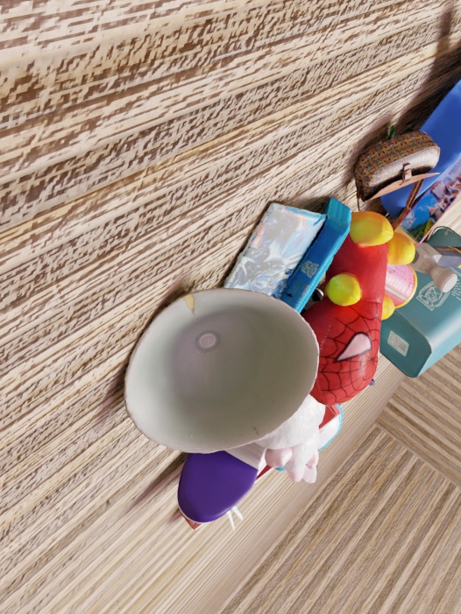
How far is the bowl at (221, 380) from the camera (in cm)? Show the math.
Endpoints: (125, 370), (317, 370)
Actual span ≈ 16.9 cm
Span in pixels = 317 - 125 = 192 px
Focal length ≈ 800 px
Distance from the camera = focal length * actual span / span in pixels = 800 * 16.9 / 192 = 70.4 cm
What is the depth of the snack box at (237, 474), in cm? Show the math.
Endpoints: (177, 488), (338, 432)
Actual span ≈ 25.7 cm
Span in pixels = sqrt((338 - 177)^2 + (488 - 432)^2) = 170 px
Distance from the camera = focal length * actual span / span in pixels = 800 * 25.7 / 170 = 120.9 cm
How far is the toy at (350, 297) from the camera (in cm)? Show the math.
Endpoints: (380, 214), (320, 402)
Actual span ≈ 22.1 cm
Span in pixels = sqrt((380 - 320)^2 + (402 - 214)^2) = 197 px
Distance from the camera = focal length * actual span / span in pixels = 800 * 22.1 / 197 = 89.7 cm
